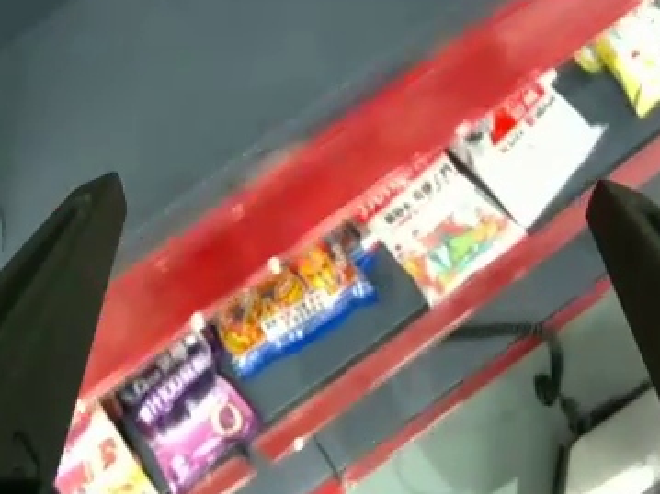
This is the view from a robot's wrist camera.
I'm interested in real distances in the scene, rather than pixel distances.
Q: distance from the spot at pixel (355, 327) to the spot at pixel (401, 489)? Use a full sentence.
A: distance from the spot at pixel (355, 327) to the spot at pixel (401, 489) is roughly 50.4 cm
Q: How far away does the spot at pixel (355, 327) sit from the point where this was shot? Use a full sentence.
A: From the lens, the spot at pixel (355, 327) is about 62.4 cm away.
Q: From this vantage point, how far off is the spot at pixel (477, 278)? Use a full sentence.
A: The estimated depth of the spot at pixel (477, 278) from the camera is 63.0 cm.
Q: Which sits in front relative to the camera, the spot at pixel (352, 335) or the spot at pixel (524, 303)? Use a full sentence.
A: Comparing the spot at pixel (352, 335) with the spot at pixel (524, 303), the nearer to the camera is the spot at pixel (352, 335).
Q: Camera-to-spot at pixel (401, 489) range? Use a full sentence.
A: Seen from the camera, the spot at pixel (401, 489) lies at a depth of 100.7 cm.
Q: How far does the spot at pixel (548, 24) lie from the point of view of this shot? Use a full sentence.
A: Judging by eye, the spot at pixel (548, 24) is 25.2 cm from the camera.
